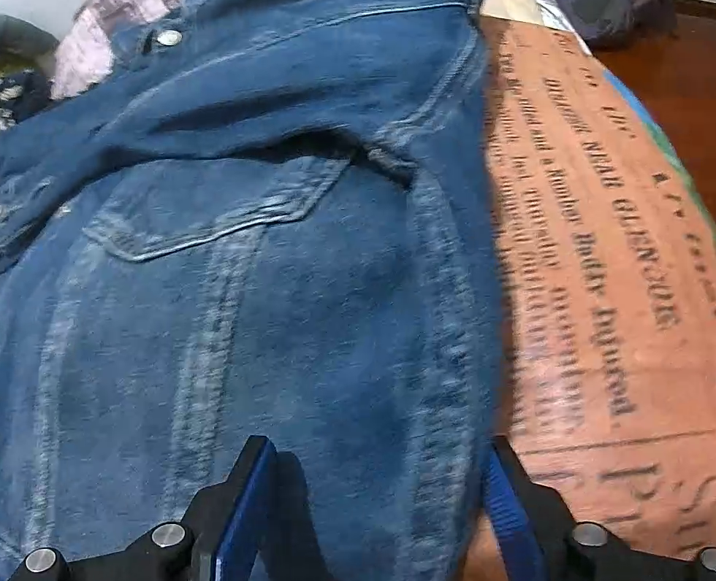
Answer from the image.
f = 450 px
* **point (629,419) distance from lens:** 4.1 inches
* **point (147,240) or point (242,490) farther away:** point (147,240)
* **point (292,520) depth (from camera):** 4.0 inches
* **viewer distance to point (623,50):** 41.1 inches
* **camera-to-point (150,4) distance:** 22.6 inches
* **point (579,255) distance from lens:** 5.4 inches
